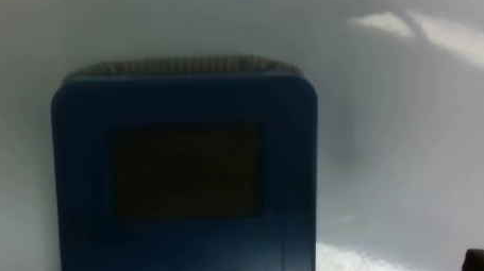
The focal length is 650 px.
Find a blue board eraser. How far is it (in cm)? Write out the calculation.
Pixel: (185, 156)
Edges: (60, 234), (314, 234)
Size in the image = 314 - 60 = 254 px
True size ~ 5.3 cm
Depth = focal length * true size / size in the image = 650 * 5.3 / 254 = 13.6 cm
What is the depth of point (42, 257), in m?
0.164
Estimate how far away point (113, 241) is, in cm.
13.5
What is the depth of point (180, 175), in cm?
13.3
